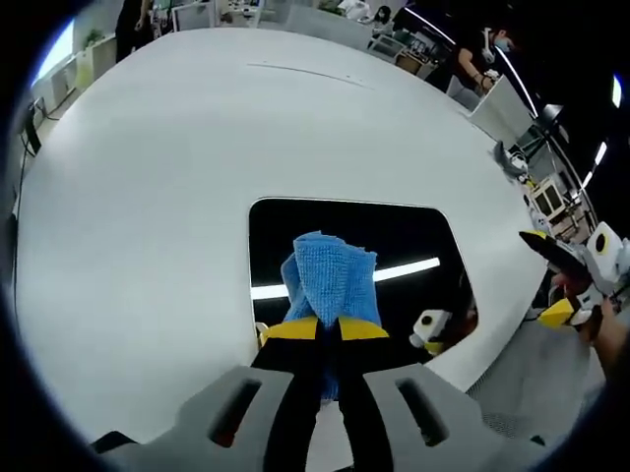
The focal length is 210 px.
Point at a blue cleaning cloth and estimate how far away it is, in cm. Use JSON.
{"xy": [330, 280], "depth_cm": 12.4}
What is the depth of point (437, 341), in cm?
15.5
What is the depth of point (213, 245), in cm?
13.9
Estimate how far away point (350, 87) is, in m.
0.38
